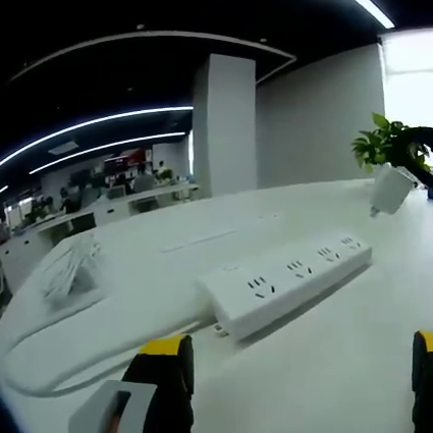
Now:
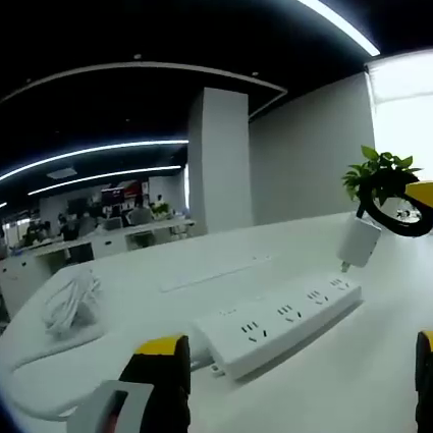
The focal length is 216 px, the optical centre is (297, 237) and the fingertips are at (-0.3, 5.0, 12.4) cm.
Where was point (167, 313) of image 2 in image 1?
[169, 273]
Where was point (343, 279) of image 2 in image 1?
[354, 238]
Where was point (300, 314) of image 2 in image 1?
[310, 270]
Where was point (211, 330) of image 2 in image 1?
[215, 286]
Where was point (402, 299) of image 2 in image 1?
[410, 266]
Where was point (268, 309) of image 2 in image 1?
[276, 264]
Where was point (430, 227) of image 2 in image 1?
out of view
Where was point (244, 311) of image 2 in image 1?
[250, 267]
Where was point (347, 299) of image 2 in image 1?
[359, 258]
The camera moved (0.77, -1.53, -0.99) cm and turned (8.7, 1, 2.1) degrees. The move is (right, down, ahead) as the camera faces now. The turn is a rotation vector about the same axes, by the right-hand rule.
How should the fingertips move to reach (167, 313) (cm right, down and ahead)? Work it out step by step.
In image 1: (169, 273)
Lens distortion: too large to triangulate
Estimated depth ≈ 25.5 cm
Right of the camera ≈ -18.6 cm
Down from the camera ≈ 10.8 cm
Offset = (right, down, depth) − fingertips = (-18.6, 10.8, 25.5) − (-0.3, 5.0, 12.4) = (-18.3, 5.8, 13.1) cm
Would the fingertips close on that exact spot? no
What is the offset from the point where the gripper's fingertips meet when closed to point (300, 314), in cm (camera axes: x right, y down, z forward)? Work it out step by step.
In image 1: (310, 270)
Lens distortion: too large to triangulate
Estimated depth ≈ 21.1 cm
Right of the camera ≈ 0.2 cm
Down from the camera ≈ 7.8 cm
Offset = (right, down, depth) − fingertips = (0.2, 7.8, 21.1) − (-0.3, 5.0, 12.4) = (0.5, 2.8, 8.7) cm
Would the fingertips close on that exact spot? no
